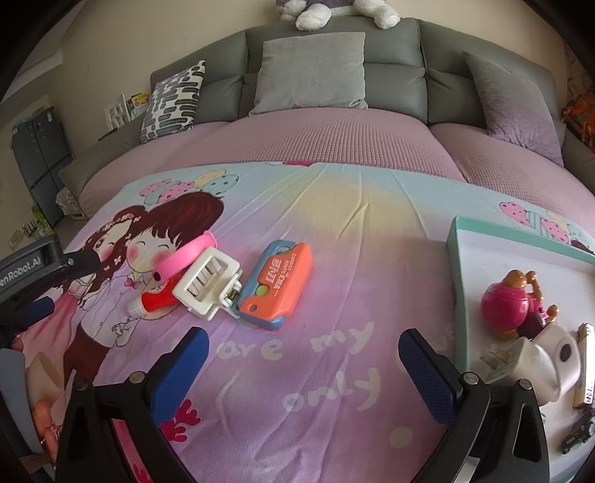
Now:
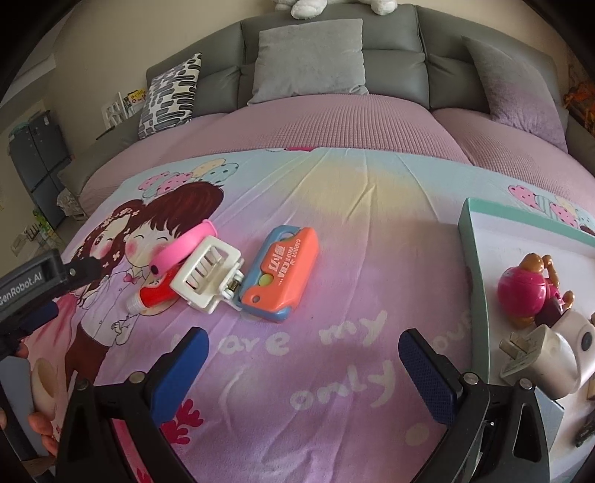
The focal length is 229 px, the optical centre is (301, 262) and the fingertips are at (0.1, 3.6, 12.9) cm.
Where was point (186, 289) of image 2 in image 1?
[186, 296]
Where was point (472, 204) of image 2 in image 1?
[460, 223]
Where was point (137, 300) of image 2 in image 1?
[138, 304]
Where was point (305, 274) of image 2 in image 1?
[299, 286]
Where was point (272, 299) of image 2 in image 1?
[268, 309]
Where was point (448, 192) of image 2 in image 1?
[439, 209]
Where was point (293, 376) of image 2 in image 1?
[286, 380]
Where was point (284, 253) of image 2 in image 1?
[280, 266]
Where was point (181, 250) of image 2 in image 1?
[183, 260]
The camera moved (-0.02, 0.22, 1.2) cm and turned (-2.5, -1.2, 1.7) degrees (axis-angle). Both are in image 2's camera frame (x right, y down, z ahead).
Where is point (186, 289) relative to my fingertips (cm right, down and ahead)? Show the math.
Same point in image 1: (186, 296)
Lens distortion: too large to triangulate
Estimated depth ≈ 14.2 cm
Right of the camera ≈ -7.9 cm
Down from the camera ≈ 1.8 cm
From the fingertips = (right, down, depth) - fingertips = (-7.9, 1.8, 14.2) - (0.1, 3.6, 12.9) = (-8.0, -1.8, 1.3) cm
If I closed now, would that point be between the fingertips? no
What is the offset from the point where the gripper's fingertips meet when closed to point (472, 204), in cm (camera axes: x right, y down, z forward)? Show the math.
Same point in image 1: (460, 223)
Lens distortion: too large to triangulate
Estimated depth ≈ 14.5 cm
Right of the camera ≈ 14.0 cm
Down from the camera ≈ -4.7 cm
From the fingertips = (right, down, depth) - fingertips = (14.0, -4.7, 14.5) - (0.1, 3.6, 12.9) = (13.9, -8.3, 1.6) cm
If I closed now, would that point be between the fingertips? no
